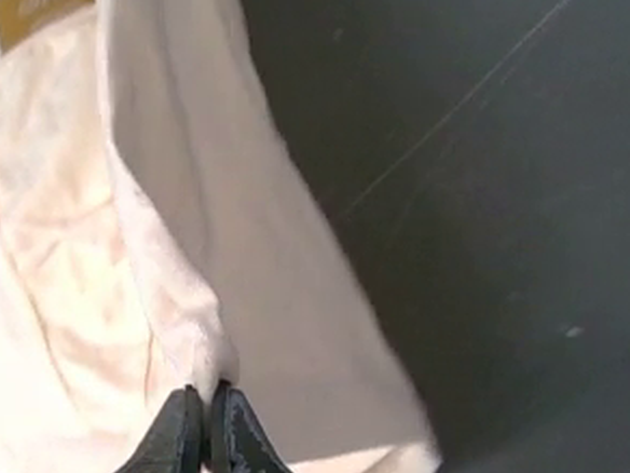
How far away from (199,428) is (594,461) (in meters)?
0.170

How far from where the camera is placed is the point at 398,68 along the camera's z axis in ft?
0.896

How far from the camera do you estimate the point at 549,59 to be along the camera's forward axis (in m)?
0.259

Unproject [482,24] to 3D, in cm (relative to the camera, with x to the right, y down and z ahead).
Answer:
(5.0, -6.3, 26.5)

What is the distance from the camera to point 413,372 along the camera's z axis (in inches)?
10.71

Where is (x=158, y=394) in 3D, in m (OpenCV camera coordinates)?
(-0.057, 0.057, 0.299)

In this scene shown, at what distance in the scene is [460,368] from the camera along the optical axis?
0.267 m

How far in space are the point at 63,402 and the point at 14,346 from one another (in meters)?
0.031

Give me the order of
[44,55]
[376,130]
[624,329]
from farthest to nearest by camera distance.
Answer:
[44,55], [376,130], [624,329]

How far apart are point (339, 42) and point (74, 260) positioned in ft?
0.413

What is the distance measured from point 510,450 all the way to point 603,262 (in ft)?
0.207

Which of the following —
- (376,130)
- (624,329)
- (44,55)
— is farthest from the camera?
(44,55)

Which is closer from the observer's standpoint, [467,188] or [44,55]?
[467,188]

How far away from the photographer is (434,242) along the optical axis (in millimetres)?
270

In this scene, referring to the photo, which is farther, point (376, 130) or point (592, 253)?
point (376, 130)

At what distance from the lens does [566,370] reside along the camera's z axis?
0.257 meters

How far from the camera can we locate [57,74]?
0.312 m

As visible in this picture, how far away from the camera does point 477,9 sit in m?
0.265

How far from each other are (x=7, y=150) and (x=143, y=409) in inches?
4.49

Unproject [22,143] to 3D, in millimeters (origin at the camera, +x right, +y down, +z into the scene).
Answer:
(-113, -36, 319)

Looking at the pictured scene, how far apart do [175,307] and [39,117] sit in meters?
0.186

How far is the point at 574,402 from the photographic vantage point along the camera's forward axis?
25.7cm
